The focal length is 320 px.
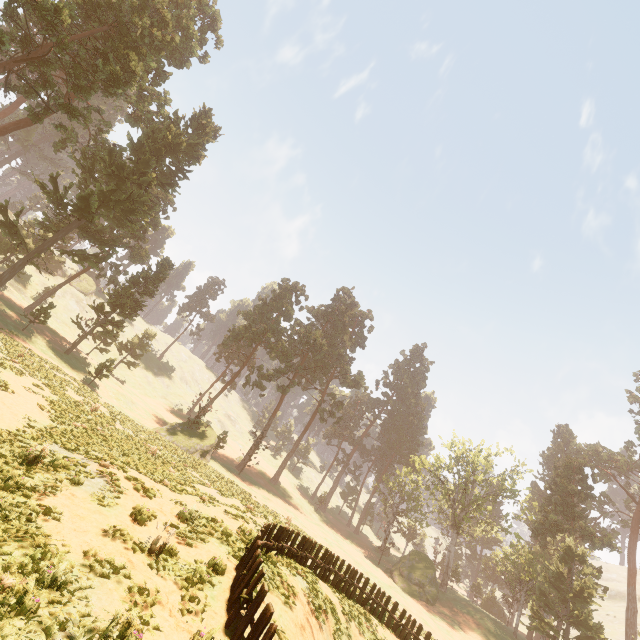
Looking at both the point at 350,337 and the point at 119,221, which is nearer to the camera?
the point at 119,221

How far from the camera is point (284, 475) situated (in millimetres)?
67500

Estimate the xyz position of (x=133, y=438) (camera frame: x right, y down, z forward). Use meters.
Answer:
(-13.50, 8.58, 23.16)

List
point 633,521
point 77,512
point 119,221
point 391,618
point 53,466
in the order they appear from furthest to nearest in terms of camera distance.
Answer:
point 633,521 → point 119,221 → point 391,618 → point 53,466 → point 77,512

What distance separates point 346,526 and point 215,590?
216 feet

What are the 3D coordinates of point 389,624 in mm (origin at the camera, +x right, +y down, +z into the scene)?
(3903, 17098, 17969)

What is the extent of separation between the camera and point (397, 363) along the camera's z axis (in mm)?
75062

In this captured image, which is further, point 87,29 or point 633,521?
point 633,521

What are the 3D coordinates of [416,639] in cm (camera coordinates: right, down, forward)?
(547, 1811, 1814)

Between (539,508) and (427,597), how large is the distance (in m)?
20.7

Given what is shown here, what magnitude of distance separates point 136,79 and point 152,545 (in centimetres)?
3647

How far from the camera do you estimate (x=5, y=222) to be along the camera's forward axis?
3016 cm

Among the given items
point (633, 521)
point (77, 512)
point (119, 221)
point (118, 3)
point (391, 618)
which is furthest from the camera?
point (633, 521)

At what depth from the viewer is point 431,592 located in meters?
41.5

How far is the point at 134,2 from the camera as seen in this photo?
91.7 ft

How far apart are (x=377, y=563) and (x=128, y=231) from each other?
190 feet

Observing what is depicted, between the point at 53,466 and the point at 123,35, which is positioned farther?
the point at 123,35

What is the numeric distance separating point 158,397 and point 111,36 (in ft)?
167

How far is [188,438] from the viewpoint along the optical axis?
35344mm

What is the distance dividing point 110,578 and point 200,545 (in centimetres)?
380

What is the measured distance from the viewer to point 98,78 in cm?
2705

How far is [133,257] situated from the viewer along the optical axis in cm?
4356

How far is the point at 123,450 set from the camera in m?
18.5
